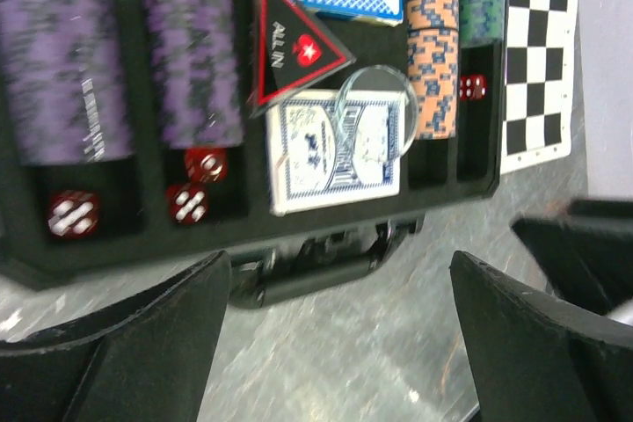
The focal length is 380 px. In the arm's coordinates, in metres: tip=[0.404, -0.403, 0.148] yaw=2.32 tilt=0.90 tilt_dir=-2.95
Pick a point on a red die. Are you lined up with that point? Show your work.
Red die: at (74, 206)
Going straight down, the gripper lands at: (265, 229)
Error right in the image ≈ -0.086 m
Error up in the image ≈ 0.019 m
Image right, in the arm's axes = (cos(yaw), sin(yaw)) = (cos(2.32), sin(2.32)) = (-0.681, 0.732)
Image up, in the arm's axes = (-sin(yaw), cos(yaw)) = (-0.732, -0.681)
Move = error right × image right + error up × image up = -0.086 × (-0.681, 0.732) + 0.019 × (-0.732, -0.681) = (0.045, -0.076) m
Target = tip + move = (0.404, -0.403) + (0.045, -0.076) = (0.449, -0.479) m
Length of the move = √(0.045² + (-0.076)²) = 0.088 m
Lined up (within 0.02 m)? 0.088 ≥ 0.02, so no
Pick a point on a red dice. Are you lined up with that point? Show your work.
Red dice: at (206, 162)
Going straight down, the gripper lands at: (265, 229)
Error right in the image ≈ -0.028 m
Error up in the image ≈ 0.037 m
Image right, in the arm's axes = (cos(yaw), sin(yaw)) = (cos(2.32), sin(2.32)) = (-0.681, 0.732)
Image up, in the arm's axes = (-sin(yaw), cos(yaw)) = (-0.732, -0.681)
Move = error right × image right + error up × image up = -0.028 × (-0.681, 0.732) + 0.037 × (-0.732, -0.681) = (-0.008, -0.046) m
Target = tip + move = (0.404, -0.403) + (-0.008, -0.046) = (0.396, -0.449) m
Length of the move = √((-0.008)² + (-0.046)²) = 0.047 m
Lined up (within 0.02 m)? 0.047 ≥ 0.02, so no
